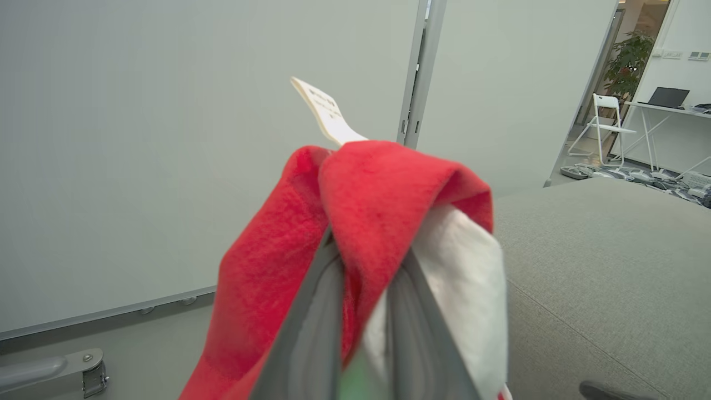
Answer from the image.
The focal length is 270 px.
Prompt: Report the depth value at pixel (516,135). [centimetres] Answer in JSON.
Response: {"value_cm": 106.3}

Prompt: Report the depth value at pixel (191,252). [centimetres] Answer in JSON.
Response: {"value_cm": 66.5}

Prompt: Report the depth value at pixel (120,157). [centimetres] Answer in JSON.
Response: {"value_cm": 51.7}

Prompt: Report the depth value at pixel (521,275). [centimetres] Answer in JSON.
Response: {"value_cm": 45.6}

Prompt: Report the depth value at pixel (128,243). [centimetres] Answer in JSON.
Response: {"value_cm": 58.9}

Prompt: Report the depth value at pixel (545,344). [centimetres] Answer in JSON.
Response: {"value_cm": 39.3}

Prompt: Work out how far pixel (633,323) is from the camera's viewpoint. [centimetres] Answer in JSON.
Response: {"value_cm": 36.1}

